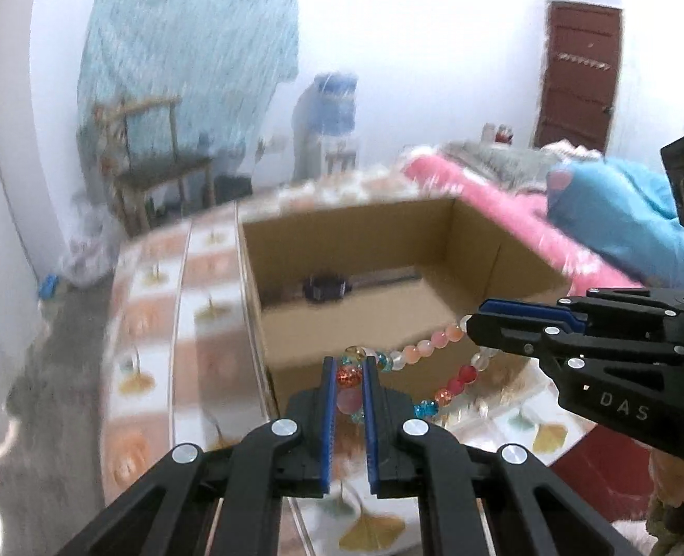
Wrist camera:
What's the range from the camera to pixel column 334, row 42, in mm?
1537 millimetres.
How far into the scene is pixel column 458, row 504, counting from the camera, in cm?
4.9 centimetres.
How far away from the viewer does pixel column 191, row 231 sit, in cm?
54.9 centimetres.
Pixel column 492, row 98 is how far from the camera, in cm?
209.2 centimetres.
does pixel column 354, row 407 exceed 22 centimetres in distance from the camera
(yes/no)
No.
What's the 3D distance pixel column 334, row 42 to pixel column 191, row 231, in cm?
165.9 centimetres.
